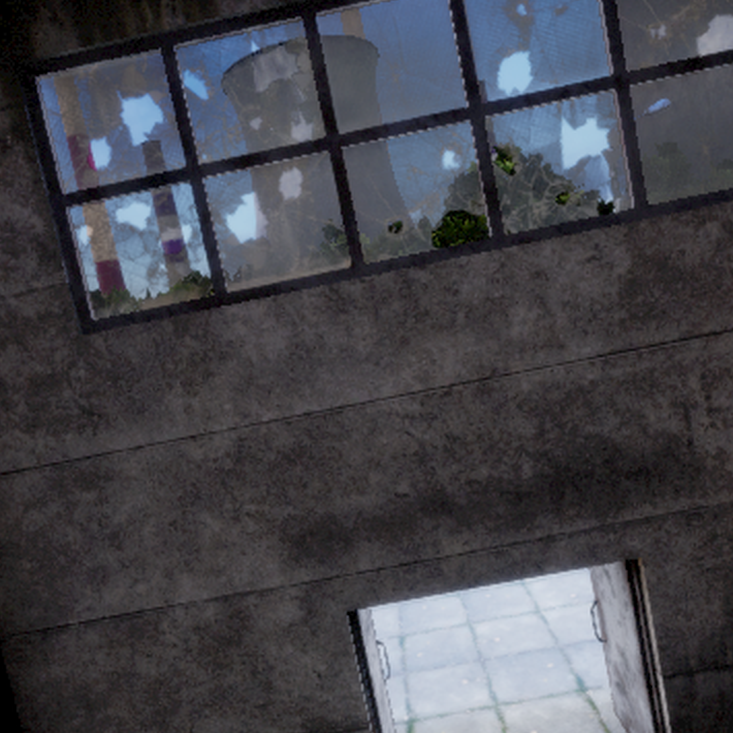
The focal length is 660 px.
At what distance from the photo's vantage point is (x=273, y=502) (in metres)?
5.25

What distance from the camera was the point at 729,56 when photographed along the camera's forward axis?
5029 mm

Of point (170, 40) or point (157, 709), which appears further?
point (157, 709)

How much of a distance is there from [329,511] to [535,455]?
5.54 ft

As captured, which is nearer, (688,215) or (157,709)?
(688,215)

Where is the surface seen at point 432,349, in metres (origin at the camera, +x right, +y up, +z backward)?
(0.50, 0.12, -5.15)

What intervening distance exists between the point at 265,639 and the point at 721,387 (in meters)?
4.13

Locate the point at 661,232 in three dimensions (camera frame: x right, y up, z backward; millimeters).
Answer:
(2224, 1008, -5069)

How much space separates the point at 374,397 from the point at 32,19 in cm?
385

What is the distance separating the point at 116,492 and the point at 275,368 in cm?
164

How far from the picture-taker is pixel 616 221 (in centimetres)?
513

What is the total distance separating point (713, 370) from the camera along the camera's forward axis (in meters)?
5.15

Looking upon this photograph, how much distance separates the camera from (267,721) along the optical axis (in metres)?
5.39

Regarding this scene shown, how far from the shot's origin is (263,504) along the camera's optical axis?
5.25m

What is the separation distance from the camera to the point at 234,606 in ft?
17.4

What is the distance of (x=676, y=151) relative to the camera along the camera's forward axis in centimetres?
4344

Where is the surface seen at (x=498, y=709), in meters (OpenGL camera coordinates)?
(1.47, -3.86, -7.38)

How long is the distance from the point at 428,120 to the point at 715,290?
253cm

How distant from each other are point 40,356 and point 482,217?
23883 mm

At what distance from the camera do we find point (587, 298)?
16.8 ft
